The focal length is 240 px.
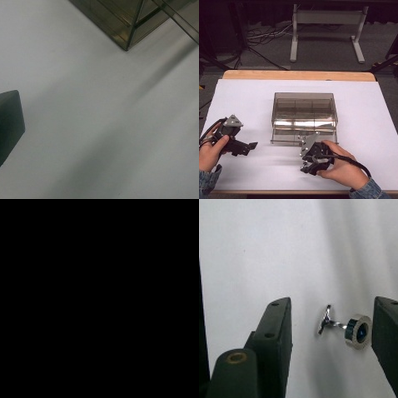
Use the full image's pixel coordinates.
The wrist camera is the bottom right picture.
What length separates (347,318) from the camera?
0.432 feet

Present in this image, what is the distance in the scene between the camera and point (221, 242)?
149mm

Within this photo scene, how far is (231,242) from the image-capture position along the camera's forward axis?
0.149m

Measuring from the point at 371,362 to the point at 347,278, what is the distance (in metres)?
0.049

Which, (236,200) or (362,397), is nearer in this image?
(362,397)

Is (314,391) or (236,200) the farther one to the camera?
(236,200)

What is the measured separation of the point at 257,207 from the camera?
151mm

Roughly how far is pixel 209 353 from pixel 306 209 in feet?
0.338

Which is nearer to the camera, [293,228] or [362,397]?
[362,397]

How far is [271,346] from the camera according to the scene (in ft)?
0.229

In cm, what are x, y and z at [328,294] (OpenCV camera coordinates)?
(1.7, -0.2, 13.5)

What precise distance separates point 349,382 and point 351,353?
0.015 meters

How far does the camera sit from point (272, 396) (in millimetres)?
72

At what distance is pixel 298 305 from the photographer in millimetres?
136

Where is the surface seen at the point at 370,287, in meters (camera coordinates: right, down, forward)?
(0.041, -0.006, 0.133)

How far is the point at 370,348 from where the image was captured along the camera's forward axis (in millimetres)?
127

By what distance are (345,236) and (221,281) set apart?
0.257ft
